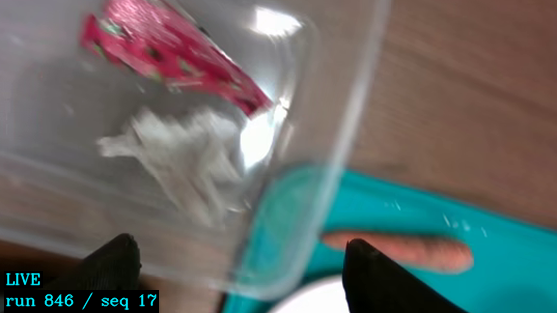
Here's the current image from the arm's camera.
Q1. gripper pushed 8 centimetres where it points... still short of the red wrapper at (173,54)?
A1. yes

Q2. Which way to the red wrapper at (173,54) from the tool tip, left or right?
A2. left

